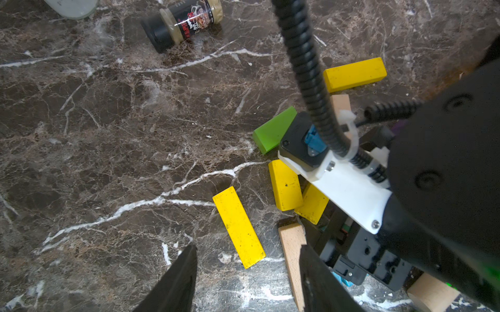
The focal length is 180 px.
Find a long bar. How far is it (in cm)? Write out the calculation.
Pixel: (237, 226)
Opposite edges: (228, 232), (250, 222)
Apparent span = sqrt((250 - 228)**2 + (232 - 222)**2) = 24 px
True span ~ 2.9 cm
Distance = focal length * true span / apparent span = 180 * 2.9 / 24 = 21.8 cm
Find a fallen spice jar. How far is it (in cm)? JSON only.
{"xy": [184, 24], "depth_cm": 23.3}
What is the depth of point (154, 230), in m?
0.223
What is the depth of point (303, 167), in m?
0.133
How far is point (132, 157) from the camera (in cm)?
23.4
